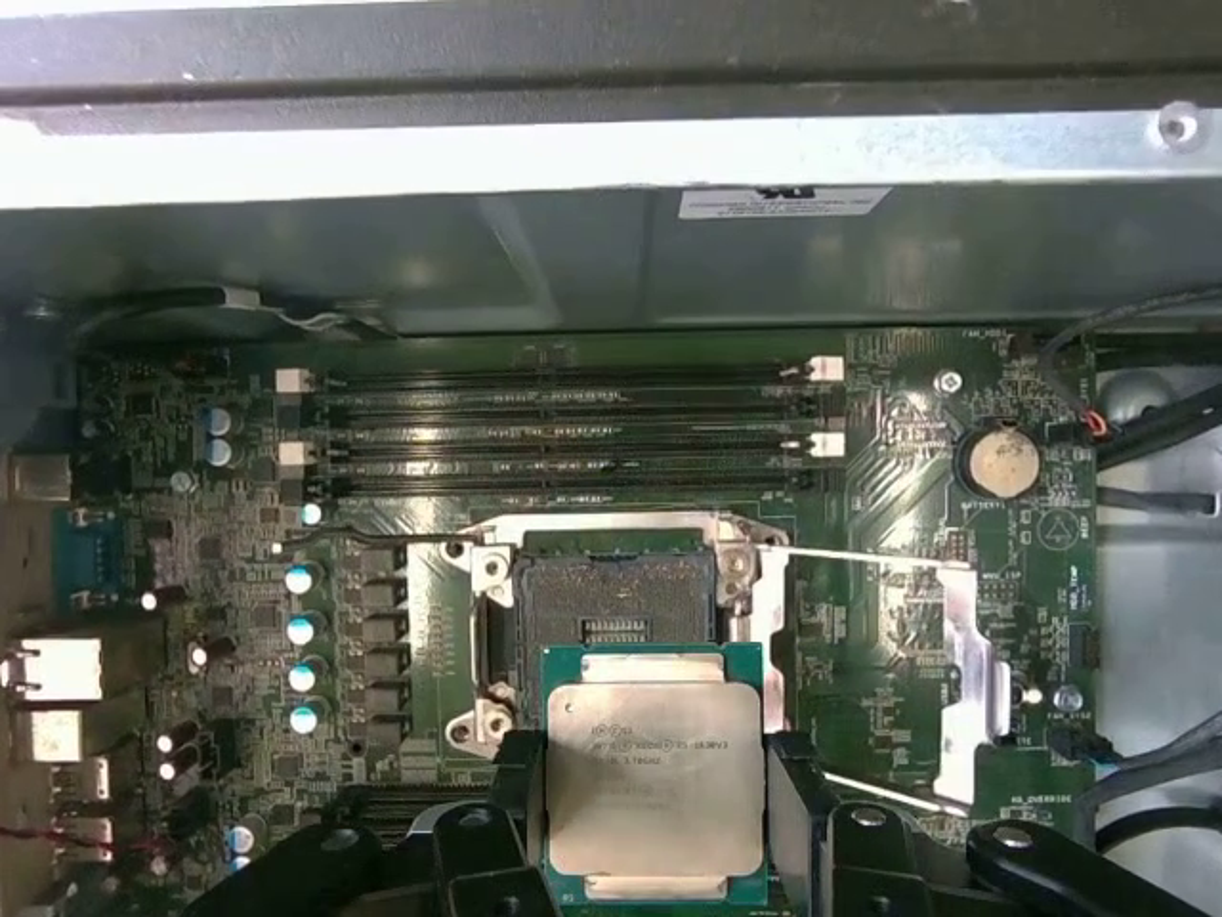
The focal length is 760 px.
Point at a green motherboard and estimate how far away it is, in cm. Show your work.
Location: (270, 488)
Opposite edges: (167, 626), (1092, 579)
Size in pixels = √((1092 − 167)² + (626 − 579)²) = 926 px
Actual size ≈ 27.8 cm
Distance = focal length × actual size / size in pixels = 760 × 27.8 / 926 = 22.8 cm
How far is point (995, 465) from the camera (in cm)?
21.6
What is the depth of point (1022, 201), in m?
0.114
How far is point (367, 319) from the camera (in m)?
0.217
